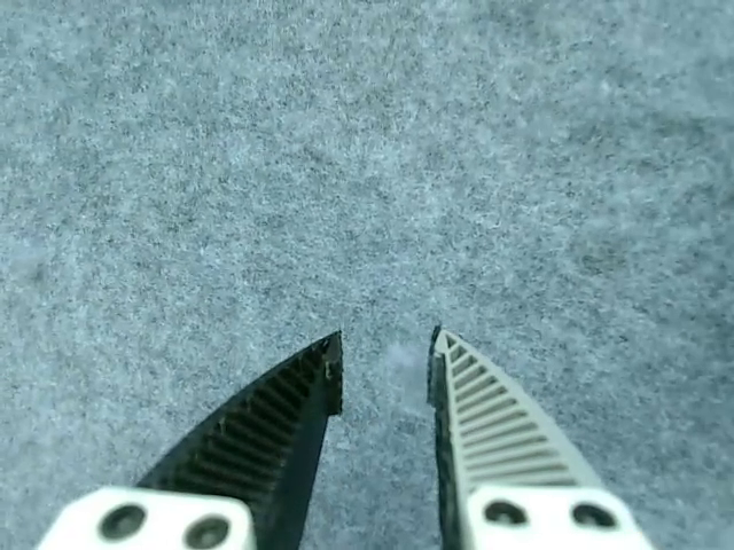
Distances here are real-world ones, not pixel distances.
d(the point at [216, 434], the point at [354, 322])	7.0 cm
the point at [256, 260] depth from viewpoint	16.5 cm
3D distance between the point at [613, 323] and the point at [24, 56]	21.8 cm
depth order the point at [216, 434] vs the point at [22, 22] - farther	the point at [22, 22]
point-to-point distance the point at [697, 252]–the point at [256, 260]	12.4 cm
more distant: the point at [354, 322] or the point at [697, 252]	the point at [354, 322]
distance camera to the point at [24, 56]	18.9 cm
